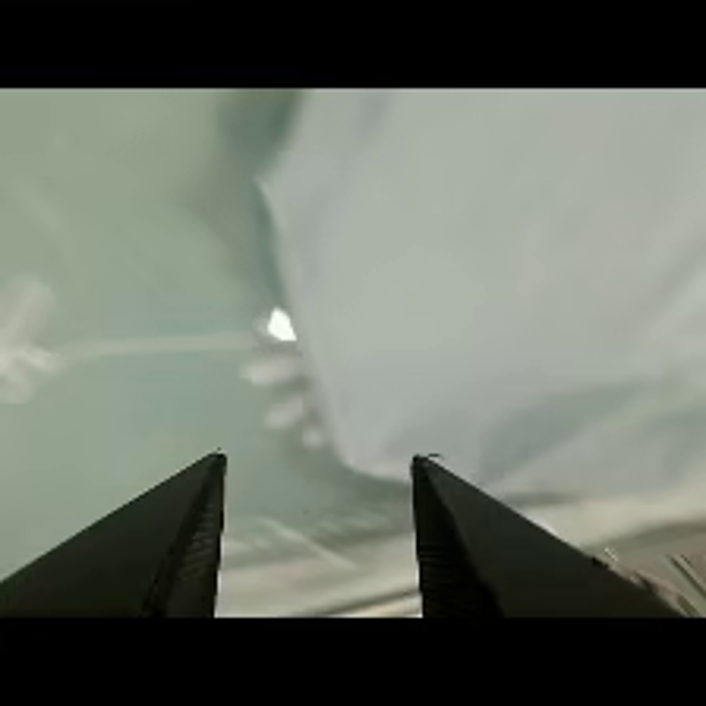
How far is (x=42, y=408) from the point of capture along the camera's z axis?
0.246 m

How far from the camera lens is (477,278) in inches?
11.14

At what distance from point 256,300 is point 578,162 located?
0.405 ft

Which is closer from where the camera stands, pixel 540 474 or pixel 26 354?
pixel 26 354

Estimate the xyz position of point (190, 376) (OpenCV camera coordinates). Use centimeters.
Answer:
(-4.7, 0.4, 26.1)

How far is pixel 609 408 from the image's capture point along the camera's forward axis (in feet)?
1.216

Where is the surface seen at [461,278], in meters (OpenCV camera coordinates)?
(0.049, -0.032, 0.280)

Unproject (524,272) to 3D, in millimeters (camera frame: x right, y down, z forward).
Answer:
(75, -35, 290)

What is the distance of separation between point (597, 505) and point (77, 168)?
344 mm

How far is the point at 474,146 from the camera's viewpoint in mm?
247

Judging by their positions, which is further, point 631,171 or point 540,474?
point 540,474

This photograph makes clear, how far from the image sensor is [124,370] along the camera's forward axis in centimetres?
24.9

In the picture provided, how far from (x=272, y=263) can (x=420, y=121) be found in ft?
0.211

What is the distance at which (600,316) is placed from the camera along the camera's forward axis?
323mm

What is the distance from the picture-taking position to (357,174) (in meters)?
0.238

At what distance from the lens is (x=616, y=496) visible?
1.420 ft

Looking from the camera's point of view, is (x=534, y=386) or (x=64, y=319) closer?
(x=64, y=319)

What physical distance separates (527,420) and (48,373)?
0.214 meters

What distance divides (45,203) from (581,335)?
0.224m

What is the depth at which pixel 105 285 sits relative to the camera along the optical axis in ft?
0.750

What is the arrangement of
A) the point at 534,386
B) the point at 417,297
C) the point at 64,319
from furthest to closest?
the point at 534,386, the point at 417,297, the point at 64,319

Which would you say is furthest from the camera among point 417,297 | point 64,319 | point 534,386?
point 534,386

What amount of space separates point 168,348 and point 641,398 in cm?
24.4
